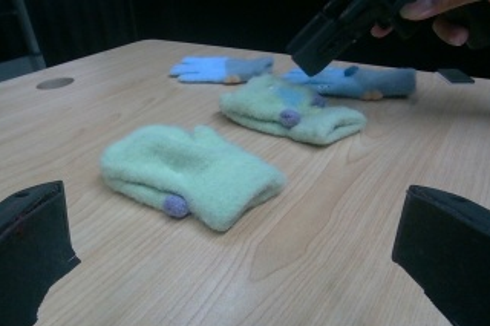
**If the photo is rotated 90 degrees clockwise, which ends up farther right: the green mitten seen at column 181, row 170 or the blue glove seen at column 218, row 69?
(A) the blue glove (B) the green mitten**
A

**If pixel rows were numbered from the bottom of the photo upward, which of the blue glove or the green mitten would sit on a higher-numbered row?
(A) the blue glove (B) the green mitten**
A

